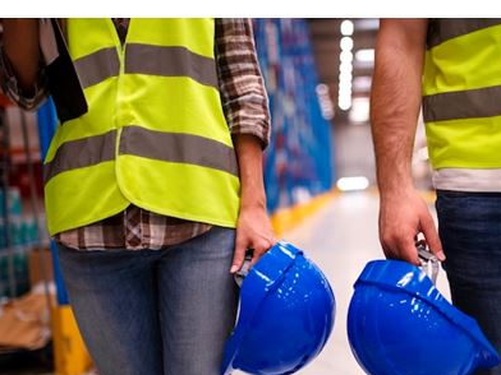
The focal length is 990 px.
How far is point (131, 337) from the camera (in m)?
1.955
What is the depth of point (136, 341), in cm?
196.1
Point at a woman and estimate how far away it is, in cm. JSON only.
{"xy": [154, 195], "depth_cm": 185.4}
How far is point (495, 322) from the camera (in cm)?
190.8
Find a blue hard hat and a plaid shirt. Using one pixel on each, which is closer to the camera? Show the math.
Blue hard hat: pixel (412, 332), depth ≈ 168.0 cm
Plaid shirt: pixel (235, 114), depth ≈ 196.0 cm
Compare the depths: 168.0 < 196.0
Answer: blue hard hat
